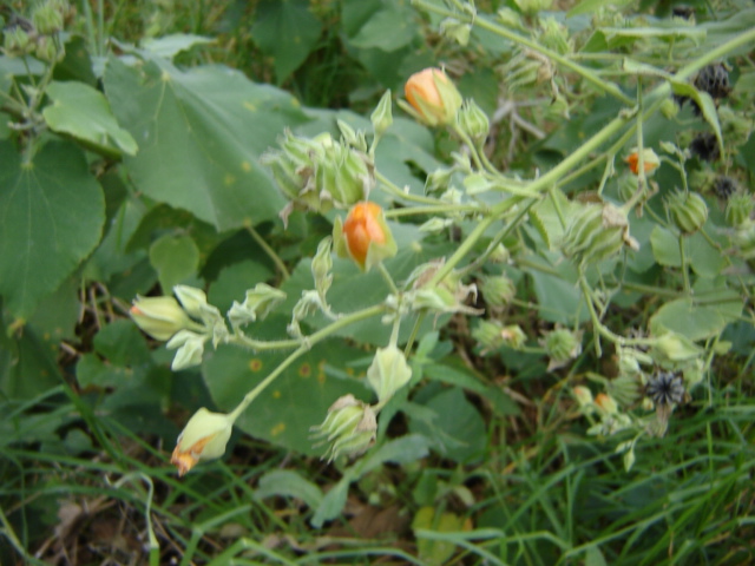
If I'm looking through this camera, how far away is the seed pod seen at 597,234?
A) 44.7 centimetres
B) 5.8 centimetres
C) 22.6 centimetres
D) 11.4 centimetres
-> C
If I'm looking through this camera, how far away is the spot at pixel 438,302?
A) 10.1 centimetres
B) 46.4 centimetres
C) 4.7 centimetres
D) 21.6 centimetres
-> D
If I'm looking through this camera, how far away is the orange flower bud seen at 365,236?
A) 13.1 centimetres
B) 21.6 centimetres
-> B
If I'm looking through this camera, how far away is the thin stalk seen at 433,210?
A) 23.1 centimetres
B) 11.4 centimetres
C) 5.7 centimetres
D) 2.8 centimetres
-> A
